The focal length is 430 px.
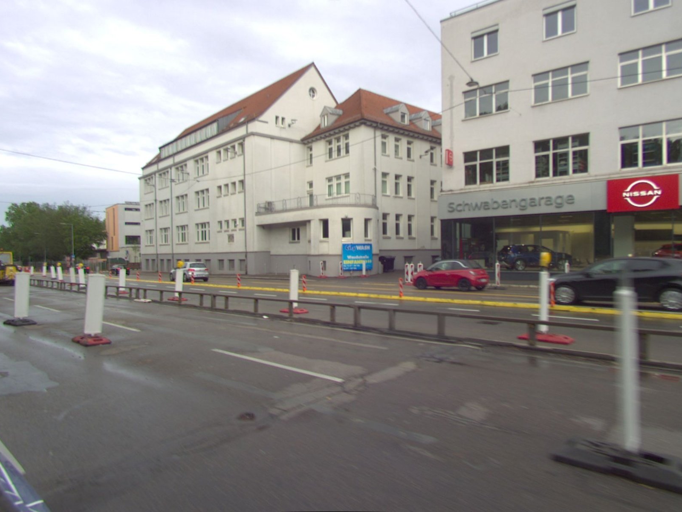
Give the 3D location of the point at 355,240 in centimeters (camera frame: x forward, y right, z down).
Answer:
(3495, 118, -126)

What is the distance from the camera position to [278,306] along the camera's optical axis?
1495cm

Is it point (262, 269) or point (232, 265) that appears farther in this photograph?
point (232, 265)

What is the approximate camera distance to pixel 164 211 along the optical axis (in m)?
58.4

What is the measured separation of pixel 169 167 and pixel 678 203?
5295 centimetres

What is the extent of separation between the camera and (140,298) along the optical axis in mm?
17057

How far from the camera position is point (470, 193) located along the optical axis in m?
27.1

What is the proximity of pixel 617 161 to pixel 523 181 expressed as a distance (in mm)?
4743

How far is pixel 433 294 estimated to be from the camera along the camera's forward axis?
16913 mm

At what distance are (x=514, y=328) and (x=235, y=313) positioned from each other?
733 centimetres

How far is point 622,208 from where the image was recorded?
22266 mm

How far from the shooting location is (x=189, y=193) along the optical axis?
170 ft

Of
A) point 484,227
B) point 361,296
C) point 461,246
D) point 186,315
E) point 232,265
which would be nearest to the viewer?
point 186,315

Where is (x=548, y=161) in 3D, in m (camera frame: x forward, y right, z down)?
(24.69, 12.00, -5.33)

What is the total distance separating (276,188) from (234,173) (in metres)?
4.88

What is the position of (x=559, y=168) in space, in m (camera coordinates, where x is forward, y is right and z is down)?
(24.82, 12.65, -4.92)

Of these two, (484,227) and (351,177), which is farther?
(484,227)

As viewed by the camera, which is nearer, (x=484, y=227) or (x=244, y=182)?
(x=244, y=182)

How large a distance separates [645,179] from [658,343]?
716 inches

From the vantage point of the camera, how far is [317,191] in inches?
1716

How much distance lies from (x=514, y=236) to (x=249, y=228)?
24046 millimetres

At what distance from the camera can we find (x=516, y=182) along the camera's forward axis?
25.6m

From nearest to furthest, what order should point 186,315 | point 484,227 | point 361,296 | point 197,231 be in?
point 186,315 → point 361,296 → point 197,231 → point 484,227
